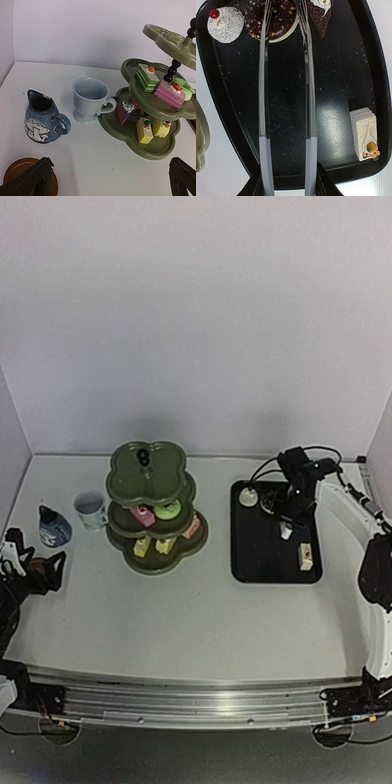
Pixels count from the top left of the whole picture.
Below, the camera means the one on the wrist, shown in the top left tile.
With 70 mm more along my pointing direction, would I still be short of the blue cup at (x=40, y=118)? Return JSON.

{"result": true}

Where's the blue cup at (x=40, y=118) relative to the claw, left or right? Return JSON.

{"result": "left"}

